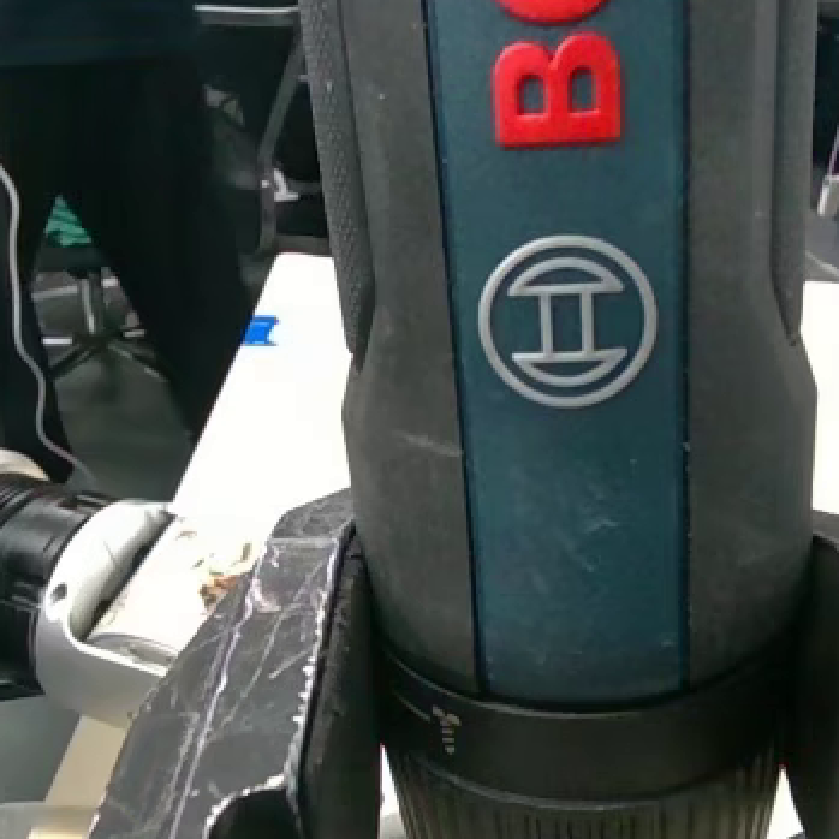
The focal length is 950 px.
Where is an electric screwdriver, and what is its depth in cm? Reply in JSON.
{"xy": [561, 34], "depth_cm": 5.9}
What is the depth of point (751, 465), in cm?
6.7
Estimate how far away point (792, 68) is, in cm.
6.4
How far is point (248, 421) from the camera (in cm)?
49.8
